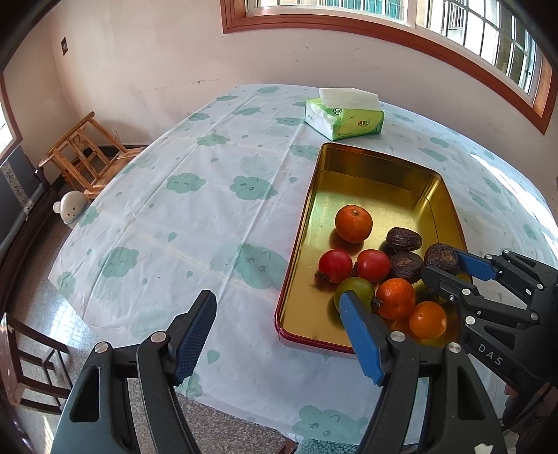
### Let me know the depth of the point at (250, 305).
0.189 meters

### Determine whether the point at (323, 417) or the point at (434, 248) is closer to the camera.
The point at (323, 417)

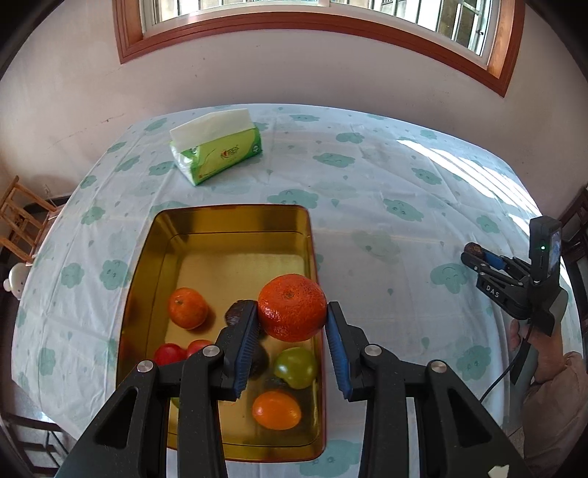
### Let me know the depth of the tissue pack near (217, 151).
0.303 meters

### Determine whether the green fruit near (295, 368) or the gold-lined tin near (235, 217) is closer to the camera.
The green fruit

